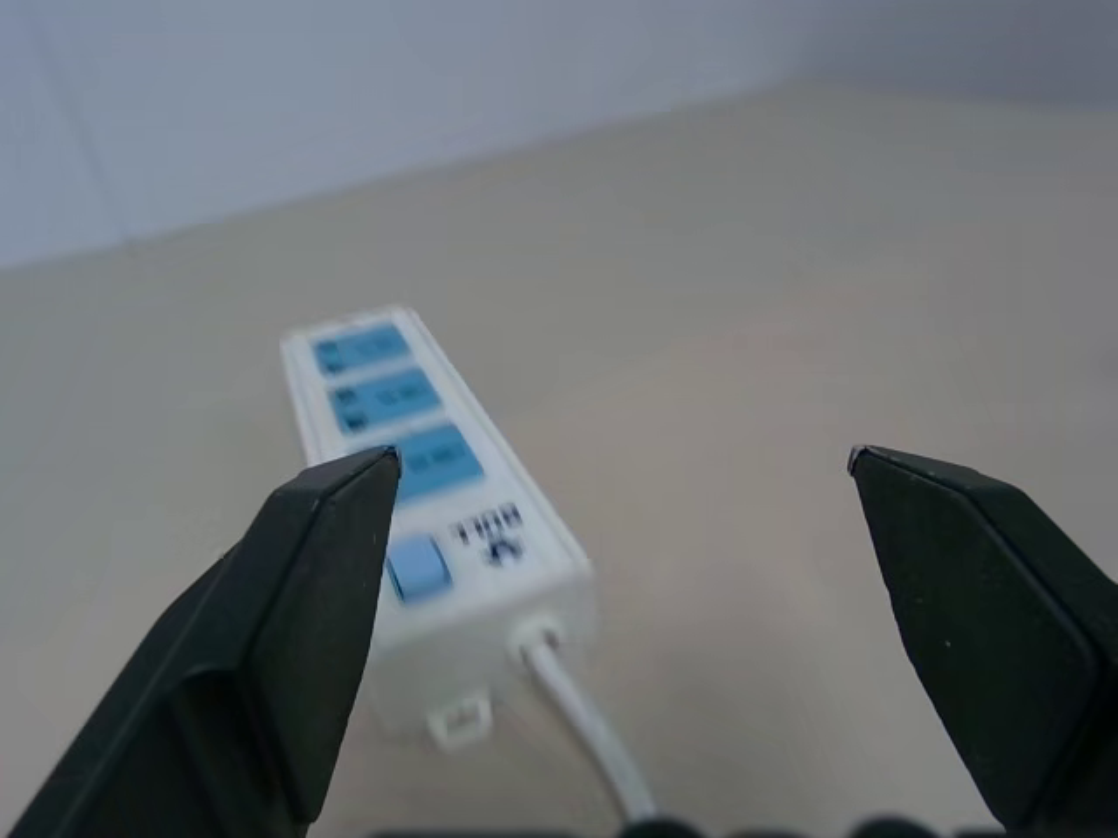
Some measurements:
<question>How broad is the small blue switch located at (416, 568) (centimetres)?</question>
<answer>1.2 cm.</answer>
<question>Depth reading at the power strip (centimetres)?</question>
<answer>16.1 cm.</answer>
